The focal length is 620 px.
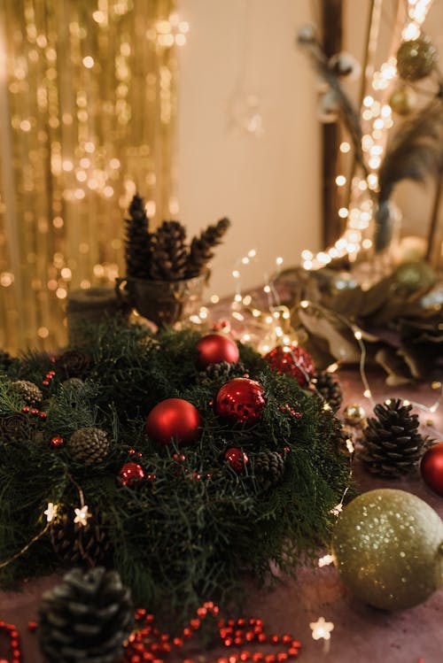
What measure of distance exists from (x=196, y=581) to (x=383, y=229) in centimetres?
119

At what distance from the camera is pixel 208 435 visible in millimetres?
693

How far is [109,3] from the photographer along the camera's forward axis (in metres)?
1.83

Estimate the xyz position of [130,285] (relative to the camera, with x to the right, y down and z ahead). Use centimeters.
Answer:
(-15, -7, 100)

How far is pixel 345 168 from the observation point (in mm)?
2869

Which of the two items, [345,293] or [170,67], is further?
[170,67]

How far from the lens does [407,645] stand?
1.79 ft

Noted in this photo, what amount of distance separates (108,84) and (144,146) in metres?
0.24

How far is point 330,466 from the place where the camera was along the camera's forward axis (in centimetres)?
70

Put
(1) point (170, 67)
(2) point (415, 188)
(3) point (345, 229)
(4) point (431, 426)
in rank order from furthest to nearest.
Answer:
1. (2) point (415, 188)
2. (1) point (170, 67)
3. (3) point (345, 229)
4. (4) point (431, 426)

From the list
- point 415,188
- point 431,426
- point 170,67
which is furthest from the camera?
point 415,188

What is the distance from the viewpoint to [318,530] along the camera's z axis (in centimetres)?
64

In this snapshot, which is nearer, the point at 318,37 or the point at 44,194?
the point at 44,194

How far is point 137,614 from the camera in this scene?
546 millimetres

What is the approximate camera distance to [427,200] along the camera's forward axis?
7.93 feet

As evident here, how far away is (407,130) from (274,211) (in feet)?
3.95

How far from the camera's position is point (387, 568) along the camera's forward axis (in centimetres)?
56

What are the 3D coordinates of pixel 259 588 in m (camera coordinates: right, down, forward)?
(0.04, 0.25, 0.59)

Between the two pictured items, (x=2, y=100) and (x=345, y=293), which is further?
(x=2, y=100)

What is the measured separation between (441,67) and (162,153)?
1.03 meters

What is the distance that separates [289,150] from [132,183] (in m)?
0.87

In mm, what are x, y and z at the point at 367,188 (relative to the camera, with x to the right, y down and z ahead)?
(381, -375, 1617)

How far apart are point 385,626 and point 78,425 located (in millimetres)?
369
